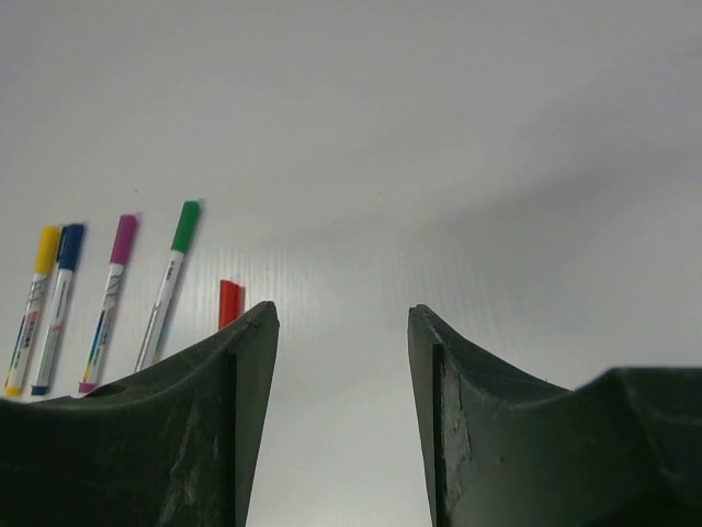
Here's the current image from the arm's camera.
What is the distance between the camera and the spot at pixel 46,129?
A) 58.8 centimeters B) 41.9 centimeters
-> B
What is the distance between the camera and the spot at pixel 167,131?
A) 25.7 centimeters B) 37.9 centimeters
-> B
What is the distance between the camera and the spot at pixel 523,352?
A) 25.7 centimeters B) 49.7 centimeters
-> A
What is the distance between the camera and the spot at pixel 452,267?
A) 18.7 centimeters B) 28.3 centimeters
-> B
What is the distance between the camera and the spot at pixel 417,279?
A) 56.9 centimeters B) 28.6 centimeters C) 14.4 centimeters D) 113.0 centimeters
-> B
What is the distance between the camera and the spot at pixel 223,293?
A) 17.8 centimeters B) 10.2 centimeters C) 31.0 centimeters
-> C
